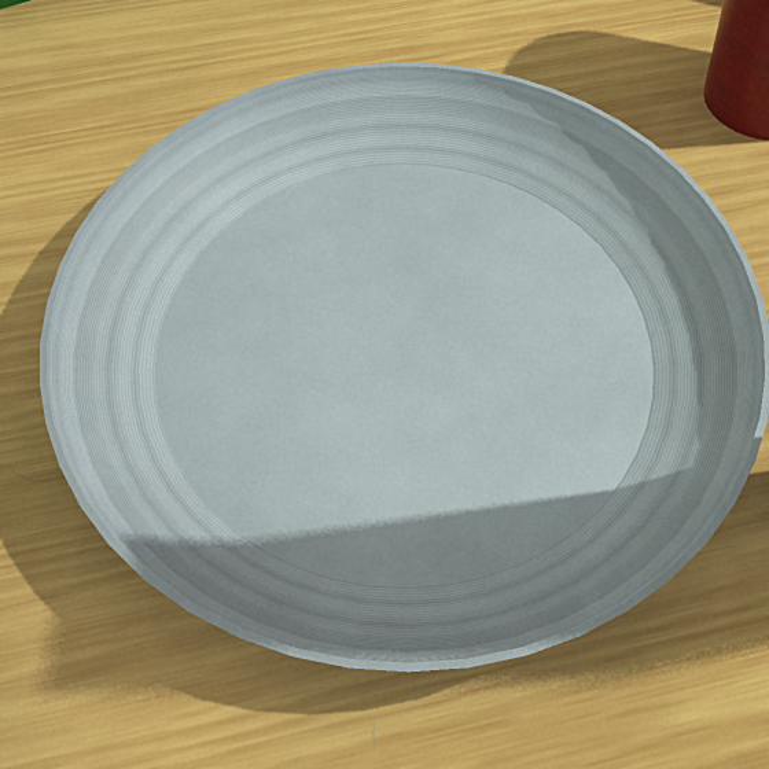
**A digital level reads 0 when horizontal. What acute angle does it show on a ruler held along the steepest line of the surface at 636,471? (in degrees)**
28

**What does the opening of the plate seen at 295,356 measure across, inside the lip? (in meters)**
0.213

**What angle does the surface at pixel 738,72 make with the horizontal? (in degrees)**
83

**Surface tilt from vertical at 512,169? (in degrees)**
61

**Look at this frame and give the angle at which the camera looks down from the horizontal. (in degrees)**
59

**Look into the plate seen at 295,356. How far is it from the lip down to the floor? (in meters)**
0.024

